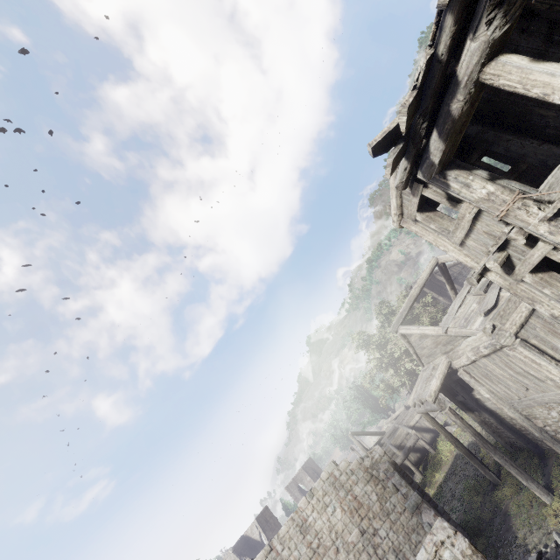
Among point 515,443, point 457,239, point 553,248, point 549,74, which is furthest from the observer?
point 515,443

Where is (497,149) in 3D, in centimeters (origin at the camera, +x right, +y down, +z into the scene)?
(505, -304, 650)

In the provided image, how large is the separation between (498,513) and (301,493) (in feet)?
179

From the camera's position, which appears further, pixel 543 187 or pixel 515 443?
pixel 515 443

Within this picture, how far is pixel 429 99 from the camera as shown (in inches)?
194

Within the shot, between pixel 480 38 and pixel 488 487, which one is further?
pixel 488 487

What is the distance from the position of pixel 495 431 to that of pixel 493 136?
17090mm

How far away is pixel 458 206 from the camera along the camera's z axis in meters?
6.52

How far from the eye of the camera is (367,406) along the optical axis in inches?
1670

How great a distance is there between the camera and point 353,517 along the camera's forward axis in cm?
1555

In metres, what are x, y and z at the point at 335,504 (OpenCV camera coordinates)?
(3.16, 12.78, 15.95)

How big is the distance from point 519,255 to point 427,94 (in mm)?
4124

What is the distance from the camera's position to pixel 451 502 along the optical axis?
18781 millimetres

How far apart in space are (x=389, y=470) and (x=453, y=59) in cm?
1737

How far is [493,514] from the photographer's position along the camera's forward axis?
14008 millimetres

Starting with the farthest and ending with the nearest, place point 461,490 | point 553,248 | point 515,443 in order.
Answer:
point 461,490 → point 515,443 → point 553,248

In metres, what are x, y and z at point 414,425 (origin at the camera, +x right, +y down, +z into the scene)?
(13.63, 14.78, 28.41)

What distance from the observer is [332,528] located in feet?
51.0

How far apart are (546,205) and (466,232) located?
162 cm

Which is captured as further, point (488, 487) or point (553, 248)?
point (488, 487)

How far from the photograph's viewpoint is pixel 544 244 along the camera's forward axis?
18.4ft

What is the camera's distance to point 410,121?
4910mm

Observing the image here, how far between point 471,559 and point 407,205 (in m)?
7.12
